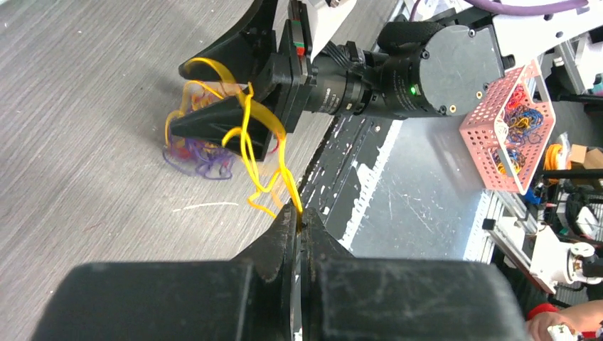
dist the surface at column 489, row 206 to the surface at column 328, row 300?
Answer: Approximately 35 inches.
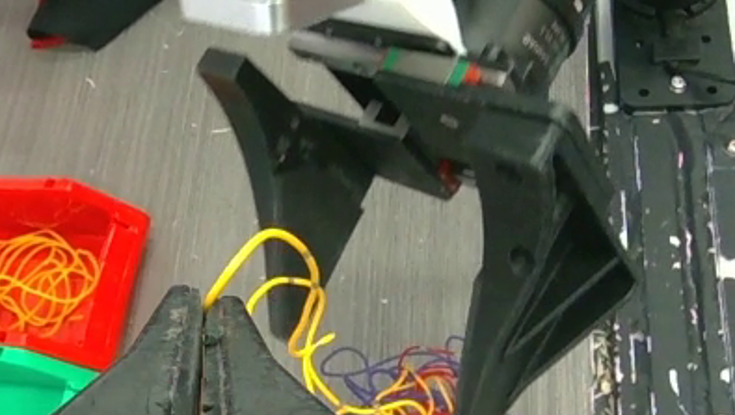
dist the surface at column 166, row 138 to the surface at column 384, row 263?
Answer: Approximately 8 inches.
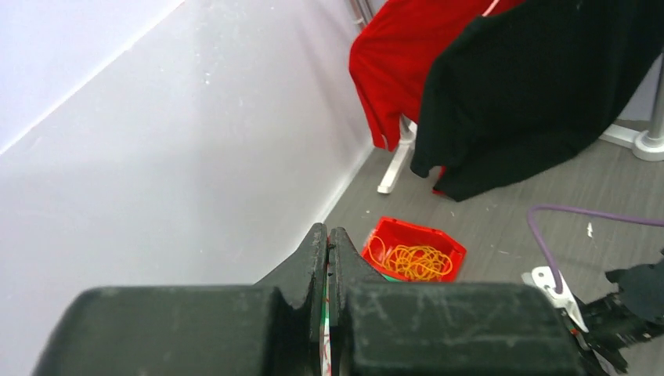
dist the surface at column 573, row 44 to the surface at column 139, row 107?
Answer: Approximately 28 inches.
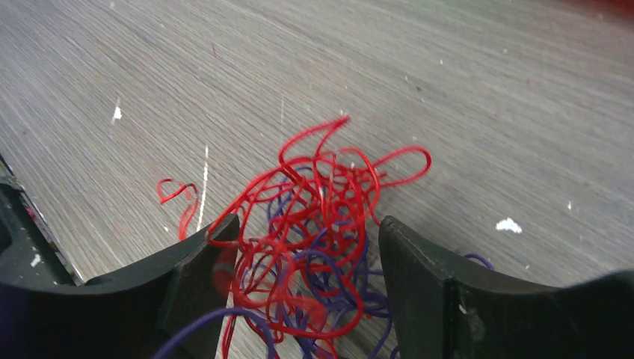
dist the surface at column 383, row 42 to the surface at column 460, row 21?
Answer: Approximately 2 inches.
